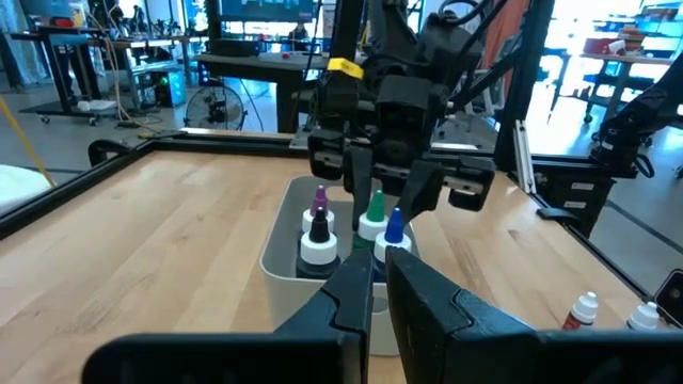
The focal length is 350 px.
Q1. How far is it, along the gripper's heading, from the fingertips to the tray at pixel (280, 261), in centimetres? Number only.
A1. 18.6

Q2. Find the gripper displacement, left-right and up-down in the camera view, that aligns it with the tray at pixel (280, 261). [centimetres]
A2. left: 7.1, down: 11.3

